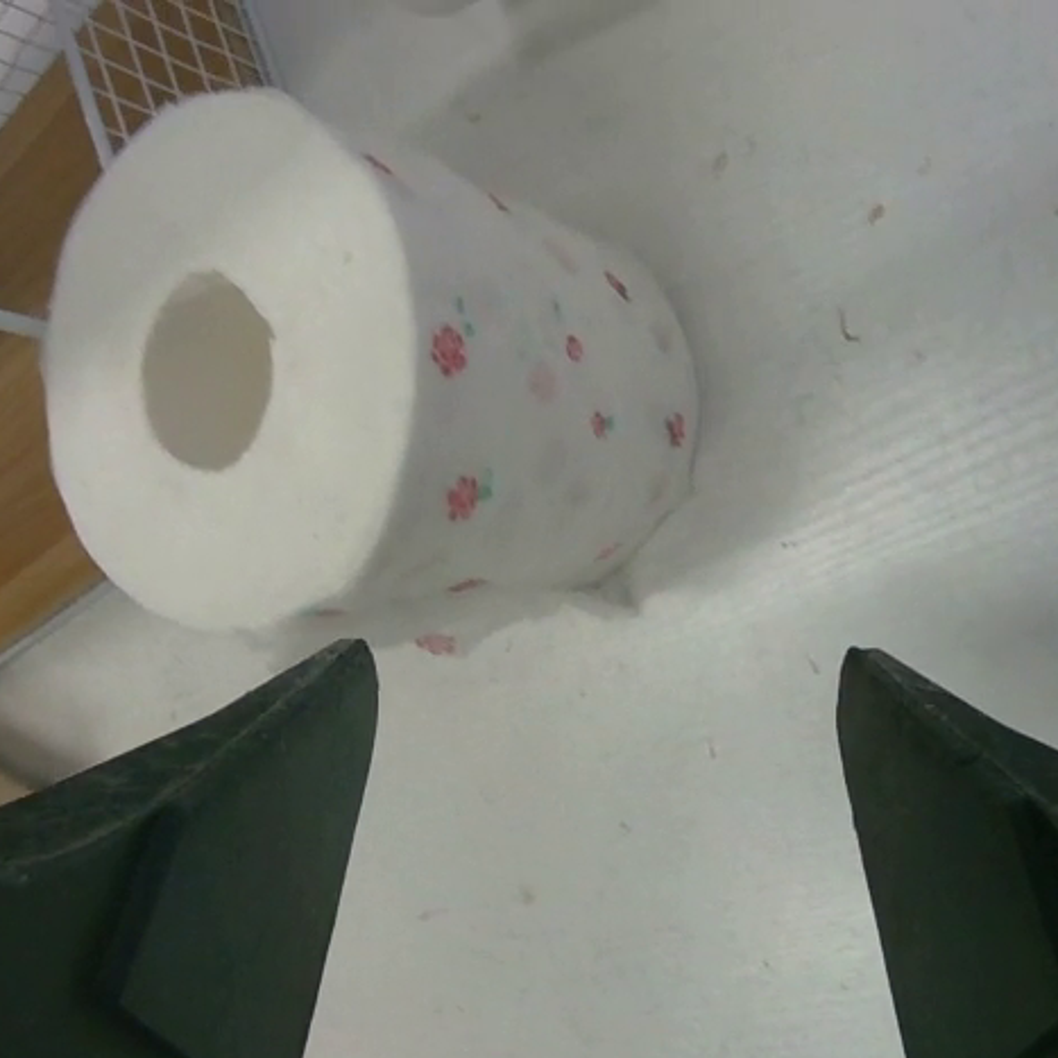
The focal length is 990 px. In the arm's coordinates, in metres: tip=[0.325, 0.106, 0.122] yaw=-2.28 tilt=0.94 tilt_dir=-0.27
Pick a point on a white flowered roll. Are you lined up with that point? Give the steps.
White flowered roll: at (350, 386)
Going straight down, the gripper lands at: (845, 593)
Error right in the image ≈ -0.055 m
Error up in the image ≈ 0.045 m
Image right, in the arm's axes = (cos(yaw), sin(yaw)) = (cos(-2.28), sin(-2.28)) = (-0.651, -0.759)
Image up, in the arm's axes = (-sin(yaw), cos(yaw)) = (0.759, -0.651)
Move = error right × image right + error up × image up = -0.055 × (-0.651, -0.759) + 0.045 × (0.759, -0.651) = (0.070, 0.012) m
Target = tip + move = (0.325, 0.106) + (0.070, 0.012) = (0.395, 0.118) m
Distance to move = √(0.070² + 0.012²) = 0.071 m
Lined up (within 0.02 m)? 0.071 ≥ 0.02, so no
